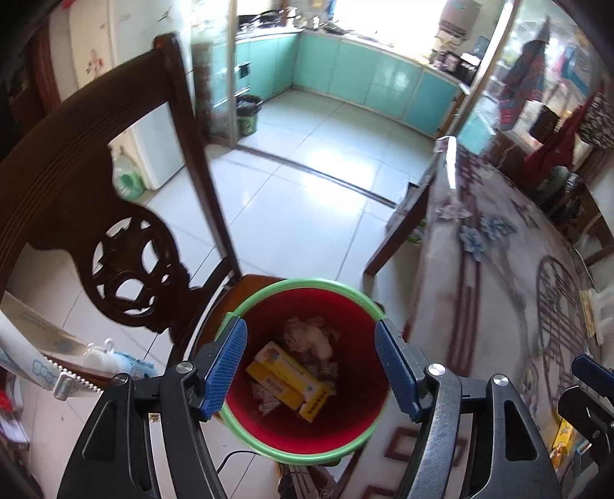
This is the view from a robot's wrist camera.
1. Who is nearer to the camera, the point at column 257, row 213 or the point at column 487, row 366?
point at column 487, row 366
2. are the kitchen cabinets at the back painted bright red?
No, the kitchen cabinets are turquoise.
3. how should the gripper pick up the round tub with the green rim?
pinch its rim, keep it upright
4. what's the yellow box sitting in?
the round tub with a red inside
